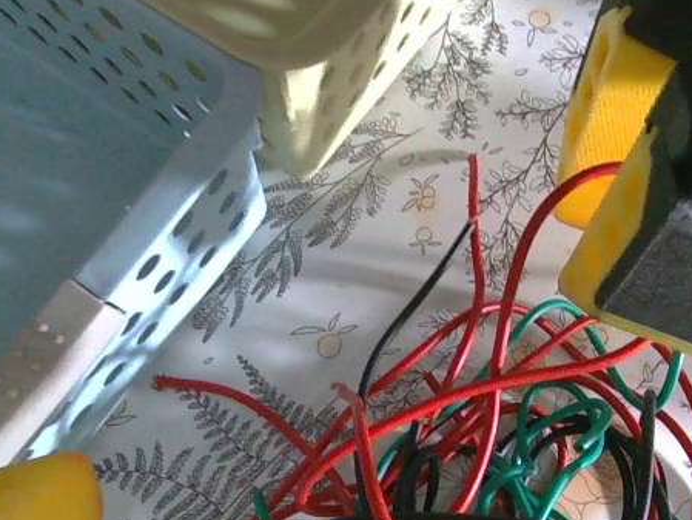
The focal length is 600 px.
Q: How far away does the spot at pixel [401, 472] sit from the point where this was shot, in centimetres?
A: That's 17.9 centimetres.
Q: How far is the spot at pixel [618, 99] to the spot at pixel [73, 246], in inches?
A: I get 7.2 inches.
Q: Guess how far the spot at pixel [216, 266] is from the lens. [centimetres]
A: That's 20.4 centimetres.
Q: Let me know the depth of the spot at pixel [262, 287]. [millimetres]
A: 213 millimetres from the camera.
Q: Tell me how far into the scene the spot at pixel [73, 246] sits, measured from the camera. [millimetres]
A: Looks like 219 millimetres.
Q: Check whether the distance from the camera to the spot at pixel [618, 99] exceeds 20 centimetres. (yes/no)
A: No.
